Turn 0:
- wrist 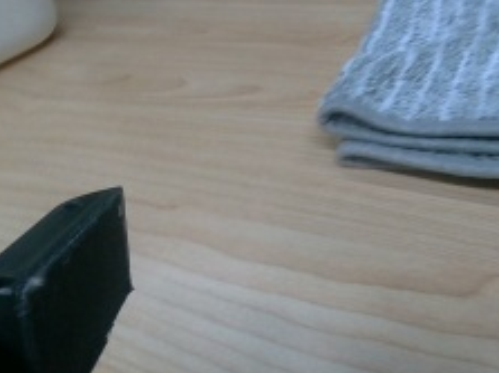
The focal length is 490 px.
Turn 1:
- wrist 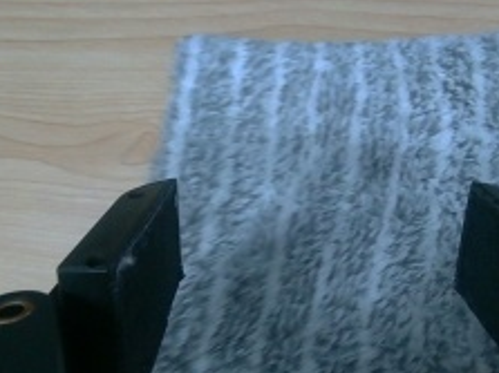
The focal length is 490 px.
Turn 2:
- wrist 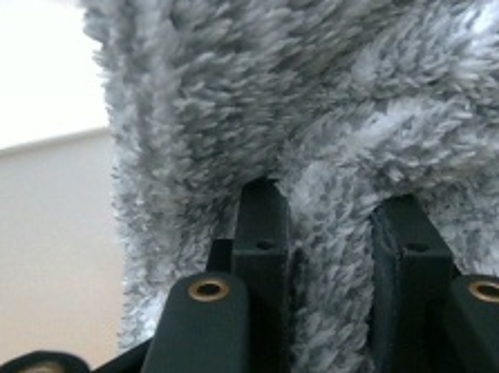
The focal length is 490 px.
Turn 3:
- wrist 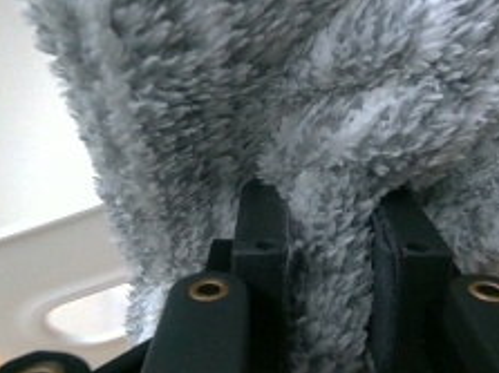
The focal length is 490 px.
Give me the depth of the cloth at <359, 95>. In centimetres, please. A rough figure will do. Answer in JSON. {"estimate_cm": 8}
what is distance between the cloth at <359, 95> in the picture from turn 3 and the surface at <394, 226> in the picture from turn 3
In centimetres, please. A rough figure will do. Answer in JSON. {"estimate_cm": 2}
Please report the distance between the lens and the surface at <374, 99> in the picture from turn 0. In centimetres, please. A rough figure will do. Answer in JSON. {"estimate_cm": 21}
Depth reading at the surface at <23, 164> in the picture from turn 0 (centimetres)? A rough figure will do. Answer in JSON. {"estimate_cm": 27}
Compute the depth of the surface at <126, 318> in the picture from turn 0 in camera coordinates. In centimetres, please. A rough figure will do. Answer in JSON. {"estimate_cm": 18}
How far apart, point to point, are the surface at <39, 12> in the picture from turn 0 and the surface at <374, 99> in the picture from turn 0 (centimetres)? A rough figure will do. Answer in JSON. {"estimate_cm": 26}
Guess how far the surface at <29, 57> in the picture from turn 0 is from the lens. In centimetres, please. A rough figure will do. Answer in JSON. {"estimate_cm": 36}
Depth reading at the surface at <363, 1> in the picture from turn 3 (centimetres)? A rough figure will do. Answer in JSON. {"estimate_cm": 7}
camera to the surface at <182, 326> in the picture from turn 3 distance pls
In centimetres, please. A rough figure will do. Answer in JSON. {"estimate_cm": 6}
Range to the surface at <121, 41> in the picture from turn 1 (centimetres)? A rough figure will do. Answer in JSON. {"estimate_cm": 20}
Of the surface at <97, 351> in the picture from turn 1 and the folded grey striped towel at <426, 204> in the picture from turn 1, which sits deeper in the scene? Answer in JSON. {"estimate": "folded grey striped towel at <426, 204> in the picture from turn 1"}
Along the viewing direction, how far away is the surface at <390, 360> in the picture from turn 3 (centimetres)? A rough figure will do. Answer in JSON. {"estimate_cm": 8}
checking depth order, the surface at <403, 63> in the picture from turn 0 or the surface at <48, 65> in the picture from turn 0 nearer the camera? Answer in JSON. {"estimate": "surface at <403, 63> in the picture from turn 0"}
